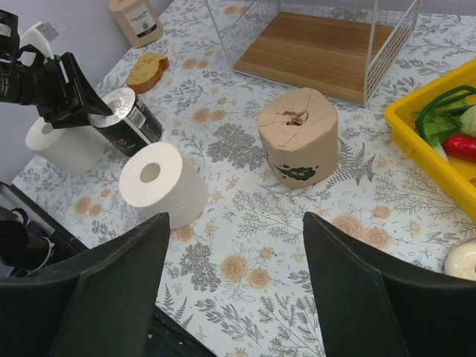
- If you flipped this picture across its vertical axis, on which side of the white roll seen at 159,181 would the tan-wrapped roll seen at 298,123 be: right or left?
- left
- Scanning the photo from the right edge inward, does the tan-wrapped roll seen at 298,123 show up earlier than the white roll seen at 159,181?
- yes
